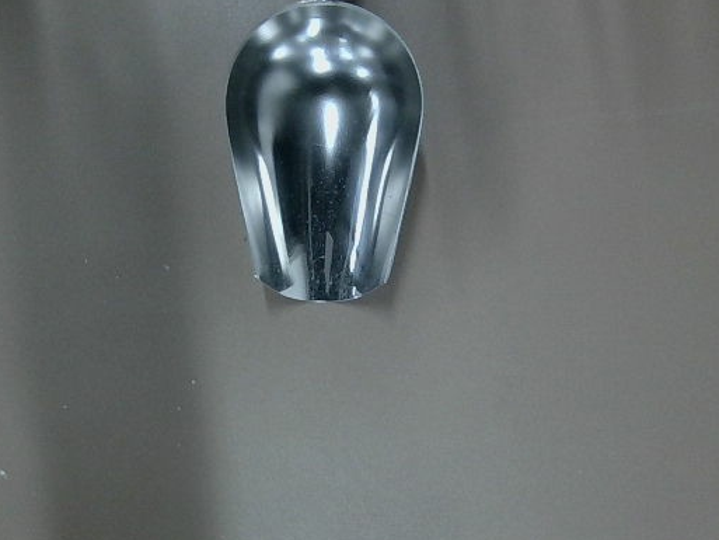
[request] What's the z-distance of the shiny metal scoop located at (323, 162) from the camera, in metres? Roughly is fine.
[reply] Maybe 0.32 metres.
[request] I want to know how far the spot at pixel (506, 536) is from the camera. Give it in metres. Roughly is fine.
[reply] The camera is 0.36 metres from the spot at pixel (506, 536).
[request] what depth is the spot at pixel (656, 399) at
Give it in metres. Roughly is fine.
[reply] Estimated at 0.36 metres.
